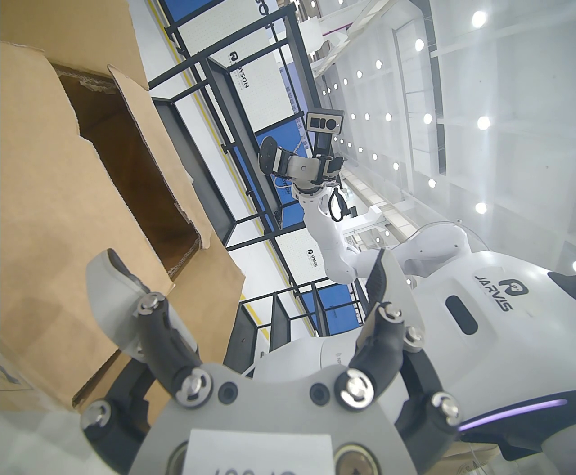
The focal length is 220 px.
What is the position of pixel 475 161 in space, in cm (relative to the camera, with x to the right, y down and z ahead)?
(369.2, -146.8, 374.0)

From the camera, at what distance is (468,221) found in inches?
162.51

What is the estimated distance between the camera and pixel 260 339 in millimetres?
2062

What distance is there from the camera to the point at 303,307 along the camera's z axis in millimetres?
3899

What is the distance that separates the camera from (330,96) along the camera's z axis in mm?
5829

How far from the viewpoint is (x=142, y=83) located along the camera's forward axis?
0.28 m

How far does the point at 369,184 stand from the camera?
5985mm

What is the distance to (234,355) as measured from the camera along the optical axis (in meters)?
1.60

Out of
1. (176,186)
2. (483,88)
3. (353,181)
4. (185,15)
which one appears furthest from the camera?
(353,181)

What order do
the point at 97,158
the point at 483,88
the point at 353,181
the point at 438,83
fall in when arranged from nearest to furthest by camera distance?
the point at 97,158
the point at 483,88
the point at 438,83
the point at 353,181

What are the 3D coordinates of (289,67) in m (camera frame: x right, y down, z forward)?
(0.166, -2.098, 2.521)

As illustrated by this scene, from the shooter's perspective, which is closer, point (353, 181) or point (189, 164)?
point (189, 164)

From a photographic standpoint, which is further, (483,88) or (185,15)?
(483,88)

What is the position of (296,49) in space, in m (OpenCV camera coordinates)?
(0.073, -0.668, 0.720)

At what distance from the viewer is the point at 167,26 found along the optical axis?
2.23 meters

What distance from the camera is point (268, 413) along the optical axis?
5.1 centimetres

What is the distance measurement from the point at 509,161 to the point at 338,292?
3582 millimetres

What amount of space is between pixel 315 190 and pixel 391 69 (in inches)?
229.95

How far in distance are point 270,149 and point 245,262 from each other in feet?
7.64

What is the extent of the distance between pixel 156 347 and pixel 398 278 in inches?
4.14

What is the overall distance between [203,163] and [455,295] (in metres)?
1.35

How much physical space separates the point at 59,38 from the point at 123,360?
0.29 metres

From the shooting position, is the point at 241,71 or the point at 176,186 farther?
the point at 241,71
